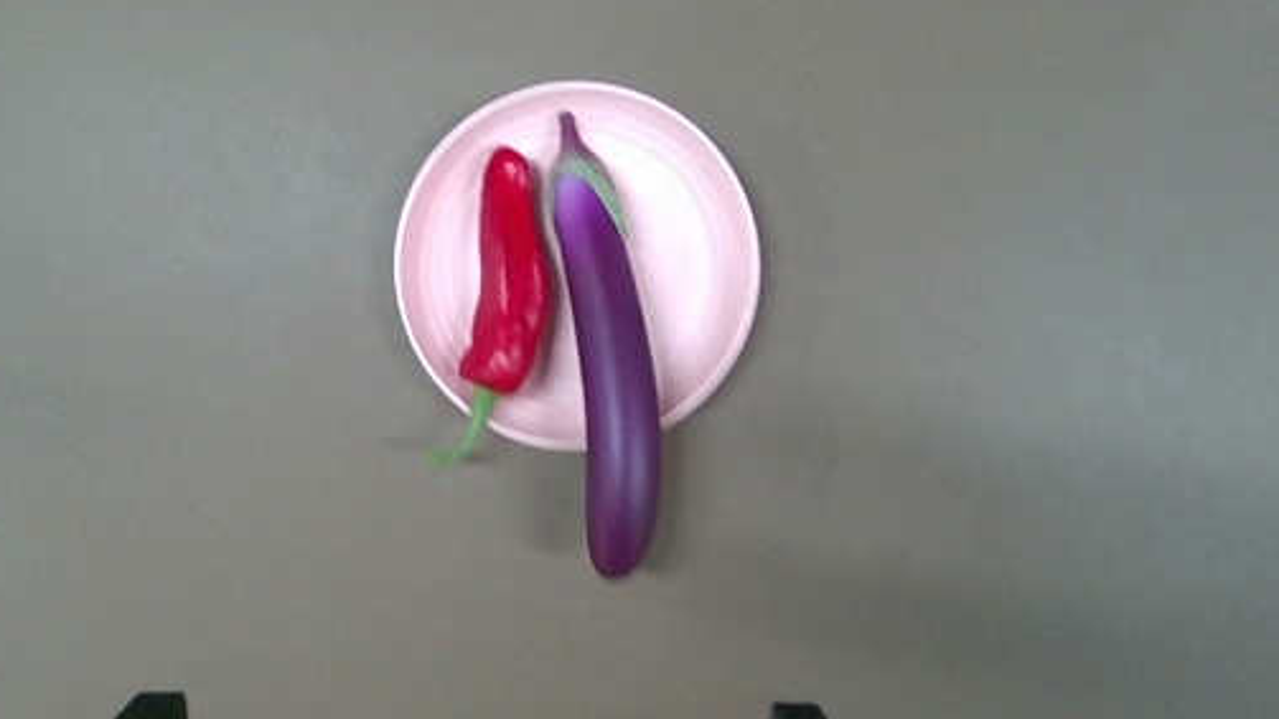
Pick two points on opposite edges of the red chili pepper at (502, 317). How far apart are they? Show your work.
Real size ≈ 14.9 cm
Edges: (482, 434), (530, 166)
Apparent size = √((530 − 482)² + (434 − 166)²) = 272 px
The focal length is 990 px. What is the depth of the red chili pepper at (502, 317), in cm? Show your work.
Distance from the camera = focal length × real size ÷ apparent size = 990 × 14.9 ÷ 272 = 54.2 cm
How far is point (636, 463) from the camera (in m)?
0.497
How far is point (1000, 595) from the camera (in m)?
0.552
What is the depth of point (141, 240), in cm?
58.1
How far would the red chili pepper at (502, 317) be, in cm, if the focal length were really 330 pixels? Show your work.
Distance from the camera = focal length × real size ÷ apparent size = 330 × 14.9 ÷ 272 = 18.1 cm
